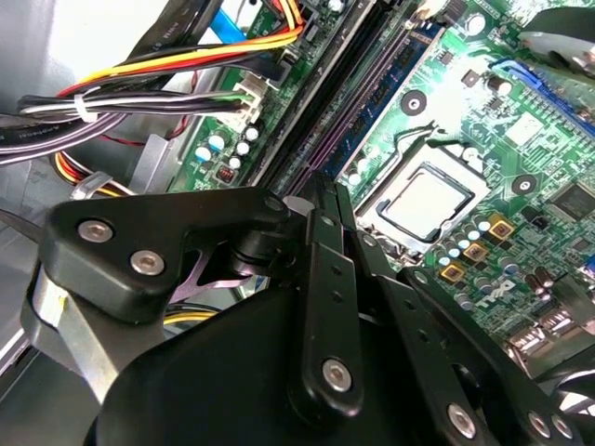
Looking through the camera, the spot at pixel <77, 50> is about 18.5 centimetres away.
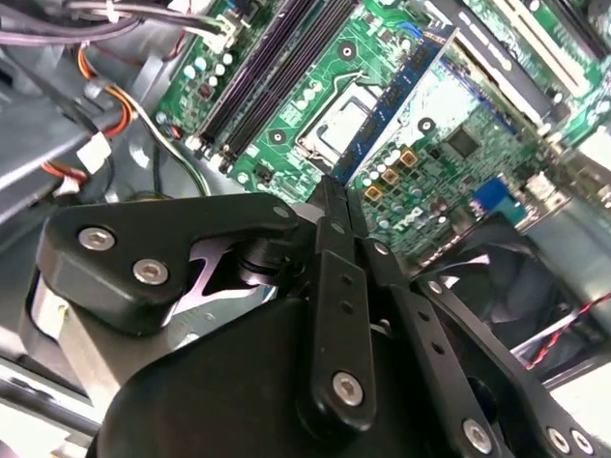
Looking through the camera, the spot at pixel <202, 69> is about 24.9 centimetres away.
